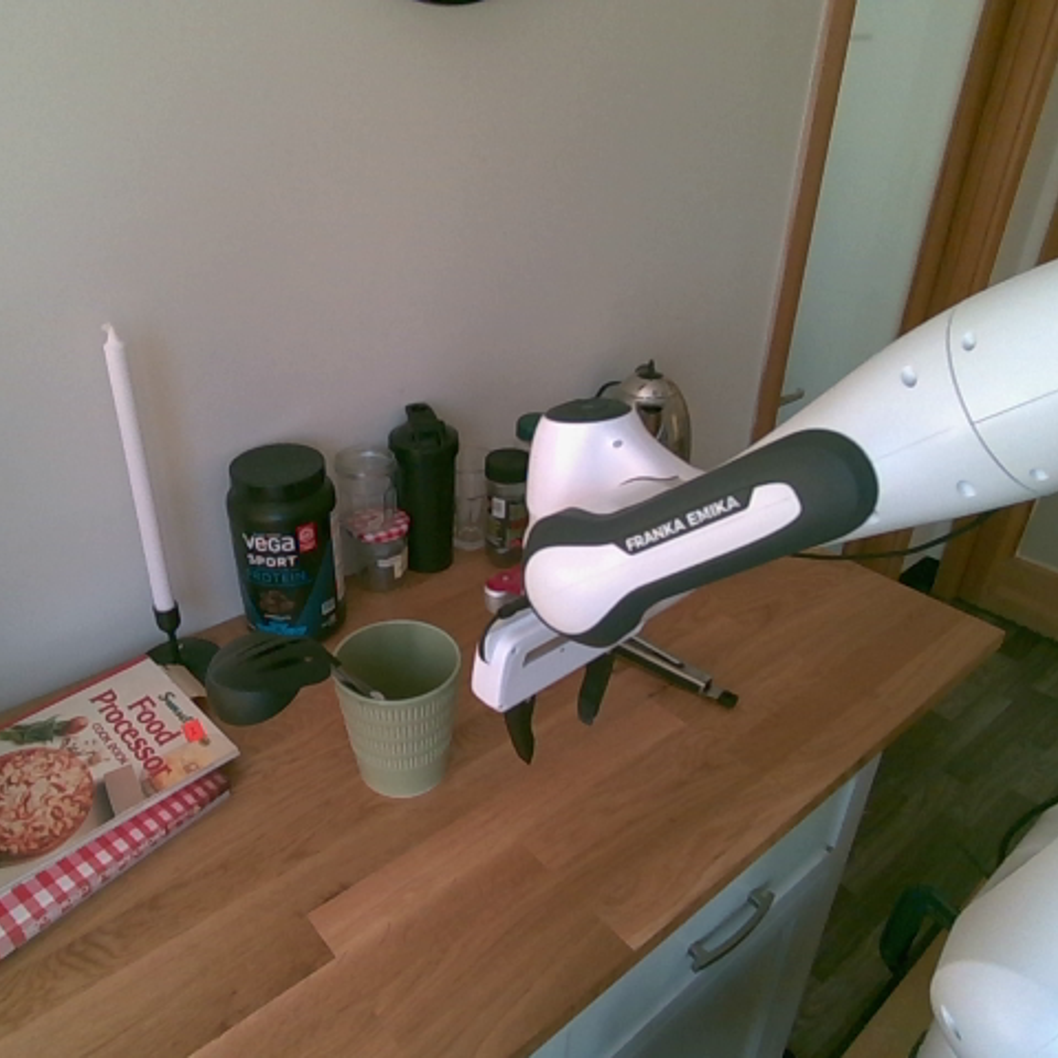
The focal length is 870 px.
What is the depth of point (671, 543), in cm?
53.0
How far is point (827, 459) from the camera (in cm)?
45.9
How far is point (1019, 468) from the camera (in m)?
0.425
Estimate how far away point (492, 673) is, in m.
0.735
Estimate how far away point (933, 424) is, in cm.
44.0
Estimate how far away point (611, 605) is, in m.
0.571
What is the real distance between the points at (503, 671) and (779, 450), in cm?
32.7
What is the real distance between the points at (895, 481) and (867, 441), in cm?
2.5
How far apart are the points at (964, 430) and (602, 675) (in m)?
0.468
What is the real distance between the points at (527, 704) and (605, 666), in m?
0.103
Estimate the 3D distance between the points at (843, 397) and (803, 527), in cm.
7.4
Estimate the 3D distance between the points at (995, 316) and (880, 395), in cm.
6.1
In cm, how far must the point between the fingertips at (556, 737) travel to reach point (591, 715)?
4.3
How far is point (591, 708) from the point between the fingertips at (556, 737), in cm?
4.6
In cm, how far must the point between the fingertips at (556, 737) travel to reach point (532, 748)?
5.0
